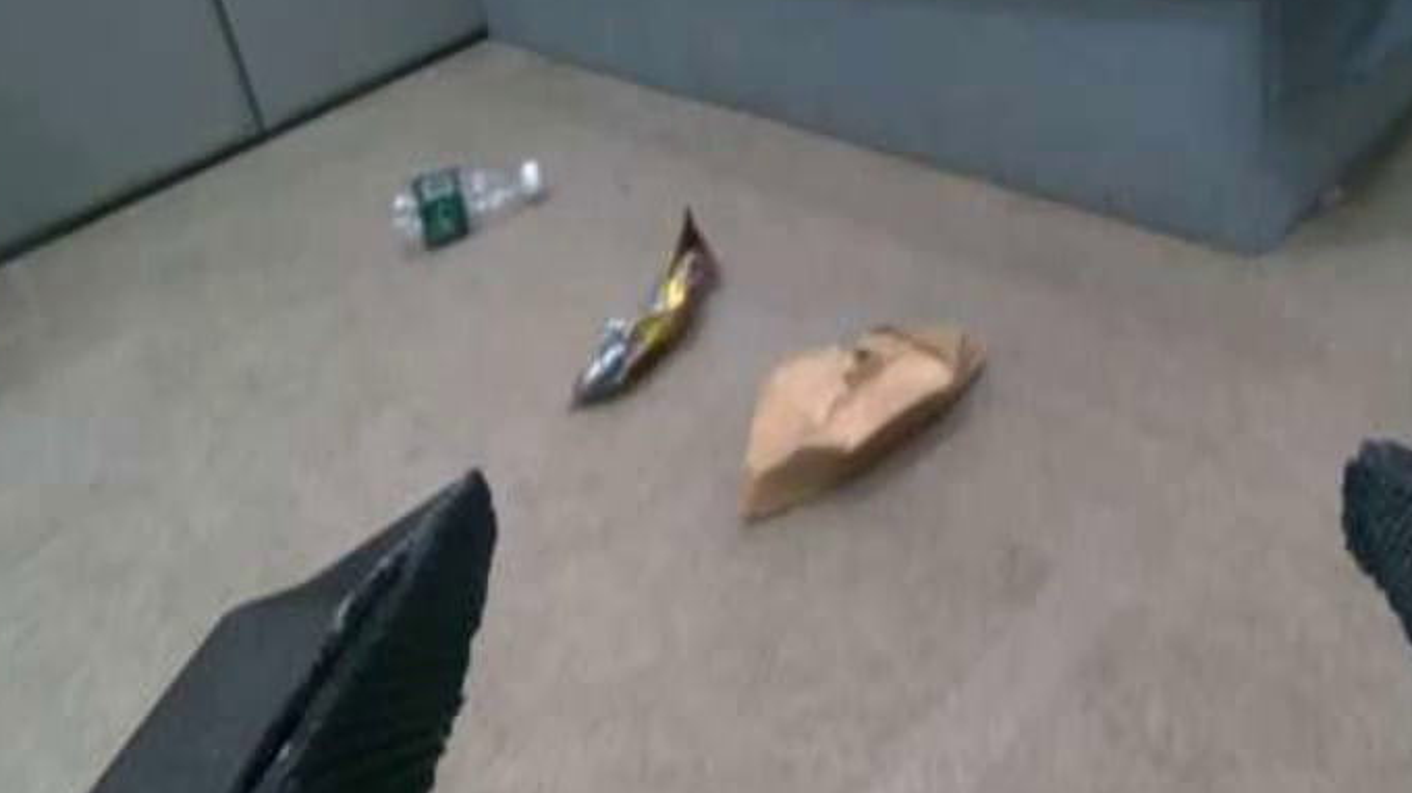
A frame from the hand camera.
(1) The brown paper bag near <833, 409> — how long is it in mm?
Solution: 182 millimeters
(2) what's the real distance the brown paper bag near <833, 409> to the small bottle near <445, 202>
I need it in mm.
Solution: 603 millimeters
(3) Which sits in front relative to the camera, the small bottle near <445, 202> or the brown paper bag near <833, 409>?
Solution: The brown paper bag
